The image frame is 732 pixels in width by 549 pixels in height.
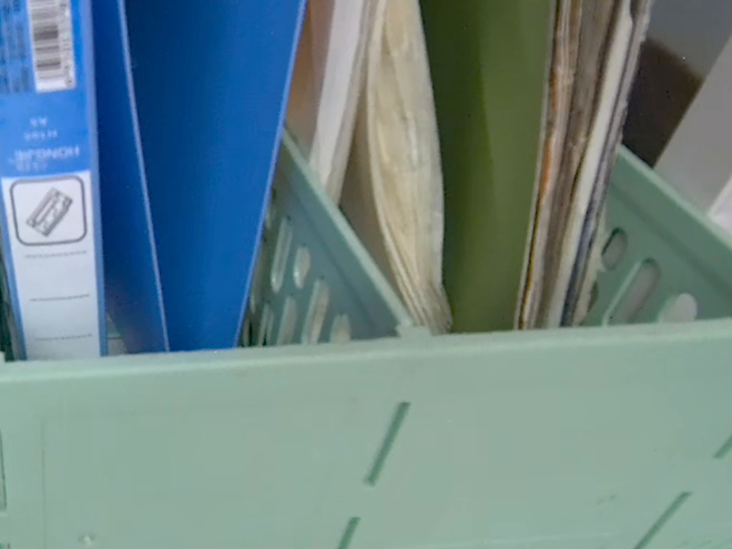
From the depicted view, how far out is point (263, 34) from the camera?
14.9cm

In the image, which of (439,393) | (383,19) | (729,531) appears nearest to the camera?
(439,393)

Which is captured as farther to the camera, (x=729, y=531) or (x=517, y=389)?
(x=729, y=531)

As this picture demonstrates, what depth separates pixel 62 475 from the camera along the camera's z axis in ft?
0.454

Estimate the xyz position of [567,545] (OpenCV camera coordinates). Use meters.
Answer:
(0.046, 0.064, 0.216)

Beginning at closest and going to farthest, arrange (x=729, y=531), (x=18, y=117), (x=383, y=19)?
(x=18, y=117) → (x=383, y=19) → (x=729, y=531)

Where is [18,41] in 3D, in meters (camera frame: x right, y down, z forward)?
(-0.052, -0.035, 0.108)

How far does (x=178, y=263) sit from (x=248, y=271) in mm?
20

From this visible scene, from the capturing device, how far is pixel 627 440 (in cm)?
19.2

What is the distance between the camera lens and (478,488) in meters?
0.187

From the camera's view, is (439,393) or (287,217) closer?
(439,393)

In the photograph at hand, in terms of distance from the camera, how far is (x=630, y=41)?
18.3cm

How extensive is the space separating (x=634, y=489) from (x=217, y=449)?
104 millimetres

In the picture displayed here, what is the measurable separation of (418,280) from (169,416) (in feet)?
0.383

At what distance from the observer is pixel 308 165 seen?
0.192 metres

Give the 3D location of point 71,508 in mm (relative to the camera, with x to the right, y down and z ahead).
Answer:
(-59, 46, 145)

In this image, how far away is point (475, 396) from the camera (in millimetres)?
165

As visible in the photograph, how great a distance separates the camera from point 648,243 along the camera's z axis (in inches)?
8.74

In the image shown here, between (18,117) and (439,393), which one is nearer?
(18,117)

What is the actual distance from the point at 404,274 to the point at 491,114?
5.3 cm

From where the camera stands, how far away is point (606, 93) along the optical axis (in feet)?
0.614

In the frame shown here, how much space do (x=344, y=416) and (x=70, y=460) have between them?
0.055 meters
